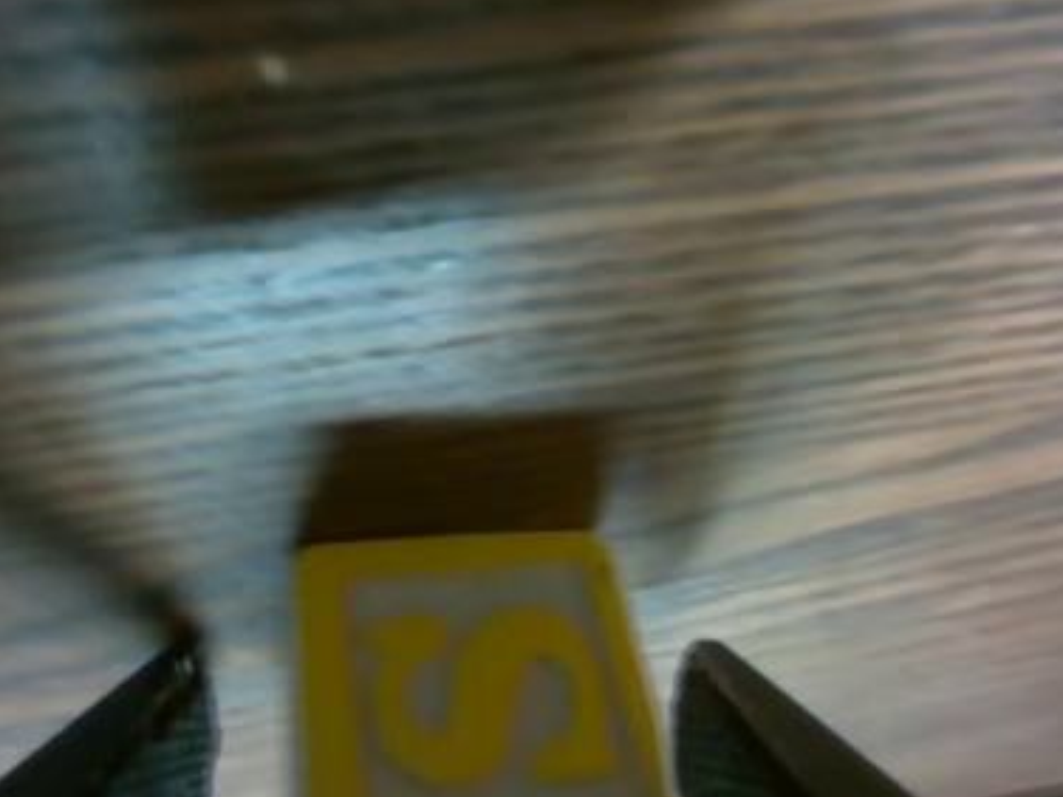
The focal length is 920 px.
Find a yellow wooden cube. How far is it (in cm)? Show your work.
Pixel: (482, 750)
Endpoints: (303, 705), (645, 697)
Size in pixels = sqrt((645 - 303)^2 + (705 - 697)^2) = 342 px
Actual size: about 2.9 cm
Distance = focal length * actual size / size in pixels = 920 * 2.9 / 342 = 7.8 cm
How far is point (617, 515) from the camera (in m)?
0.086
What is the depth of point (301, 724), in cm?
7.4
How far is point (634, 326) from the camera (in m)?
0.066
